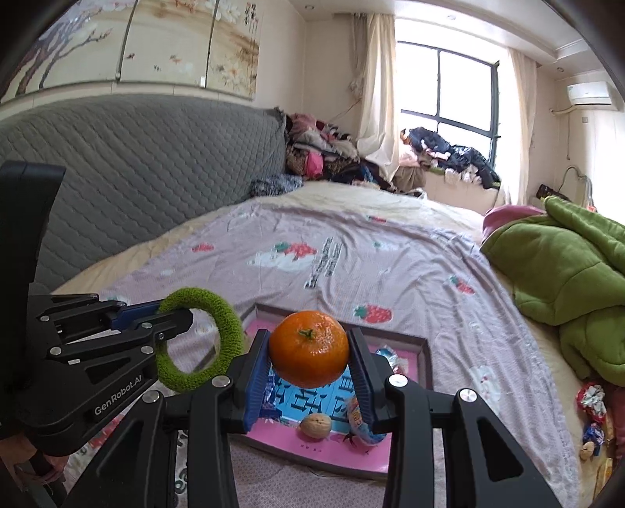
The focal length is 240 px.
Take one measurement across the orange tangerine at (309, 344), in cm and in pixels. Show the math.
Real span ≈ 3.6 cm
Opposite edges: (309, 310), (309, 389)
Span in pixels = 389 − 310 = 79 px
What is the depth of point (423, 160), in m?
2.27
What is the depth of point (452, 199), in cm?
234.3
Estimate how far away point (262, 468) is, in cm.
19.0
